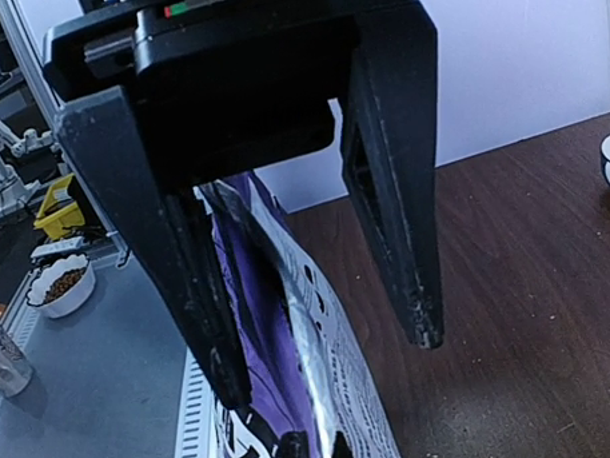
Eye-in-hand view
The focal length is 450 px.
Operator: Is point 14,426 set back farther from the camera than point 183,75?
Robot: yep
Operator: How do point 51,54 and point 353,278 compare, which is closer to the camera?
Robot: point 51,54
Operator: What's the distance to point 593,4 from the camera position? Use inches.
Robot: about 24.9 in
Operator: Point 569,47: less than 63 in from camera?
Robot: yep
Operator: Quick one: depth of point 64,443? Use inches.
Robot: about 18.2 in
Operator: From point 51,54, how far is point 14,426? Use inches.
Robot: about 24.4 in
Operator: Estimate the distance that separates point 569,47 and point 64,443. Use inches.
Robot: about 39.0 in
Operator: If I drew a straight line from point 353,278 to point 593,4, how long would it be? Use inches.
Robot: about 25.8 in
